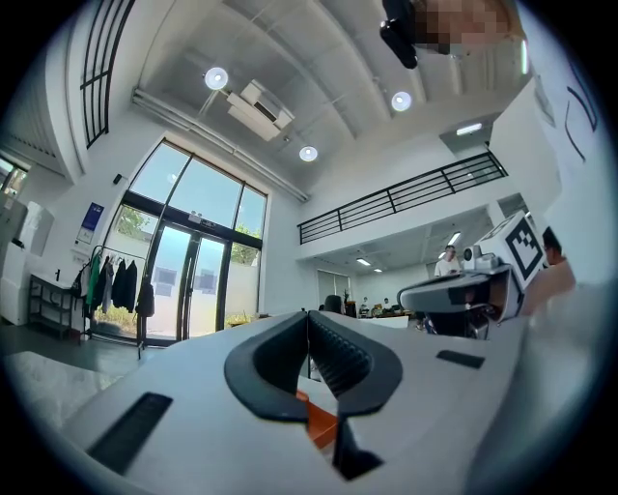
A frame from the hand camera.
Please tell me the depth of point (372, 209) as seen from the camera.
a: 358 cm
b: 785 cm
a
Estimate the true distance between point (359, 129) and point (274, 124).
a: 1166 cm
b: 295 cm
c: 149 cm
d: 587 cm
b
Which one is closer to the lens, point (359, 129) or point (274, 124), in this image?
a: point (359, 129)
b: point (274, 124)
b
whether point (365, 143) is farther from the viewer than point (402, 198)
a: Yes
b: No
a
